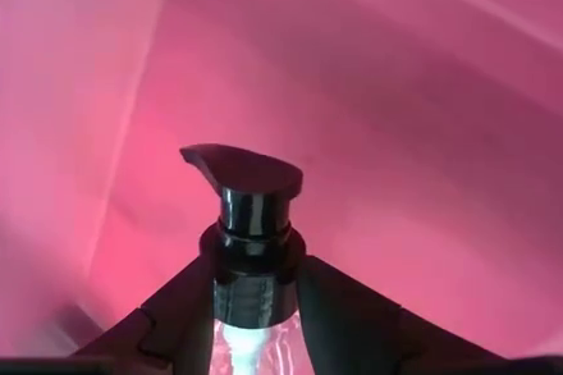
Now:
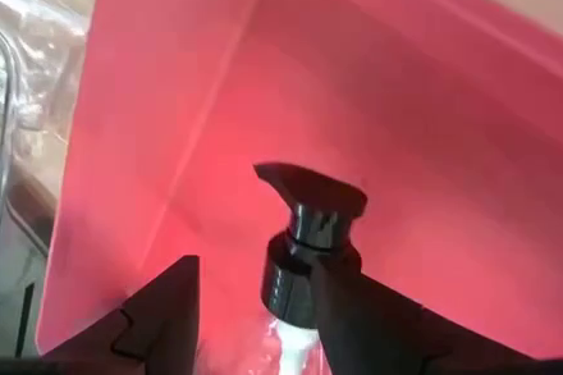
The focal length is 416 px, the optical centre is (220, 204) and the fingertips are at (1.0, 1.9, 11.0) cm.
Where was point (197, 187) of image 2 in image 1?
[136, 181]
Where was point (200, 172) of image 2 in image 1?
[136, 164]
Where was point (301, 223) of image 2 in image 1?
[232, 210]
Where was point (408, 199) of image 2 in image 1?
[357, 178]
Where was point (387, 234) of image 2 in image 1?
[336, 218]
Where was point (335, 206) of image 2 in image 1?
[267, 187]
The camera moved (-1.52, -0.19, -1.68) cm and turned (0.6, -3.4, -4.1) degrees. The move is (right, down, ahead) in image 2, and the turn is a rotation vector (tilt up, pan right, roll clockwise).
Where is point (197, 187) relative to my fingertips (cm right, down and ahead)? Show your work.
In image 1: (136, 181)
Lens distortion: small
With the camera's turn undone = (136, 181) rotated by (-0.6, 3.4, 4.1) degrees = (163, 181)
Shift in x = 163 − 197 = -34 px
Pixels from centre = 163 − 220 = -57 px
Depth = (focal length × move right − pixels from centre × move ahead) / shift = (416 × (-1.52) − (-57) × (-1.68)) / (-34) = (-632.32 − 95.76) / (-34) = -728.08 / (-34) = 21.4 cm
Right of the camera = (x − centre x) × depth / focal length = (197 − 220) × 21.4 / 416 = -1.2 cm
Down from the camera = (y − centre y) × depth / focal length = (187 − 204) × 21.4 / 416 = -0.9 cm
Offset = (right, down, depth) − fingertips = (-1.2, -0.9, 21.4) − (1.0, 1.9, 11.0) = (-2.2, -2.8, 10.4) cm
Between the fingers? no
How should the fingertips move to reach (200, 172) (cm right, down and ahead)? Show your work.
In image 1: (136, 164)
Lens distortion: small
With the camera's turn undone = (136, 164) rotated by (-0.6, 3.4, 4.1) degrees = (164, 164)
Shift in x = 164 − 200 = -36 px
Pixels from centre = 164 − 220 = -56 px
Depth = (focal length × move right − pixels from centre × move ahead) / shift = (416 × (-1.52) − (-56) × (-1.68)) / (-36) = (-632.32 − 94.08) / (-36) = -726.4 / (-36) = 20.2 cm
Right of the camera = (x − centre x) × depth / focal length = (200 − 220) × 20.2 / 416 = -1.0 cm
Down from the camera = (y − centre y) × depth / focal length = (172 − 204) × 20.2 / 416 = -1.6 cm
Offset = (right, down, depth) − fingertips = (-1.0, -1.6, 20.2) − (1.0, 1.9, 11.0) = (-2.0, -3.5, 9.2) cm
Between the fingers? no
